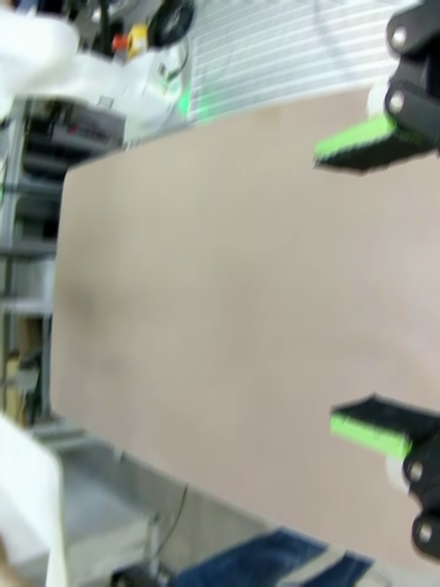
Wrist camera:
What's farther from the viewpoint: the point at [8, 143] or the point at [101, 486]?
The point at [101, 486].
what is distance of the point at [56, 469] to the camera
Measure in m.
1.006 m.
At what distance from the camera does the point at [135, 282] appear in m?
0.788 m.
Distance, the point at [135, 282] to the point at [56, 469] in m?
0.596 m.
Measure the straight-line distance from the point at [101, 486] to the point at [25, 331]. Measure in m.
1.425 m.
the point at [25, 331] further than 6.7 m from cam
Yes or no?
No.
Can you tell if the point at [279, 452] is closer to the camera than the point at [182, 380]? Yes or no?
Yes.
